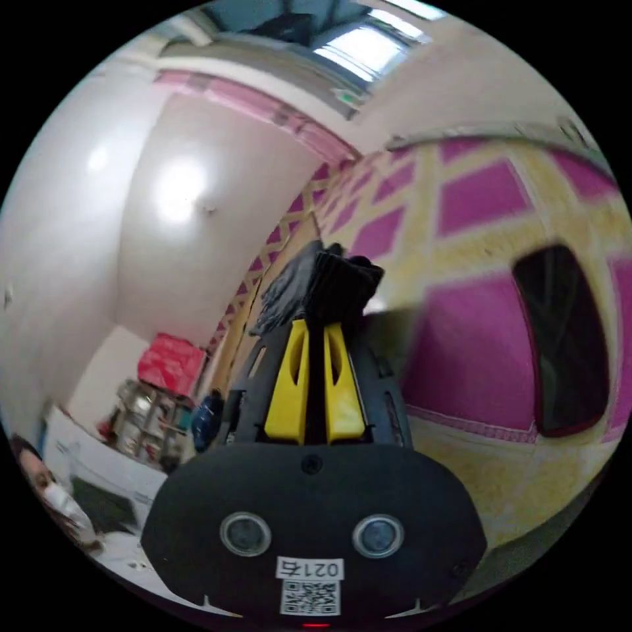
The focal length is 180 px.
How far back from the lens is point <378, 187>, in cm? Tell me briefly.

In camera coordinates, point <378, 187> has a depth of 59 cm.

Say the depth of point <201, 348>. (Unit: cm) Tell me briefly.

From the viewpoint of this photo, point <201, 348> is 303 cm away.

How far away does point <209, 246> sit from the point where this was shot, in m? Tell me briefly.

From the lens, point <209, 246> is about 1.90 m away.

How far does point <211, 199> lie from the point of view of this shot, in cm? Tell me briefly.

Relative to the camera, point <211, 199> sits at a depth of 155 cm.

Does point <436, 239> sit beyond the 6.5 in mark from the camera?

Yes

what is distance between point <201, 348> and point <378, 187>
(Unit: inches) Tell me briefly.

Straight-line distance, point <201, 348> to point <378, 187>: 140 in.

